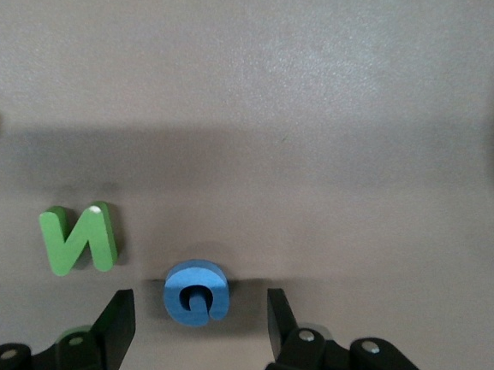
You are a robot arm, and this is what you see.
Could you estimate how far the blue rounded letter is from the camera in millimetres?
approximately 158 millimetres
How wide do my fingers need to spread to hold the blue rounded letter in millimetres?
approximately 31 millimetres
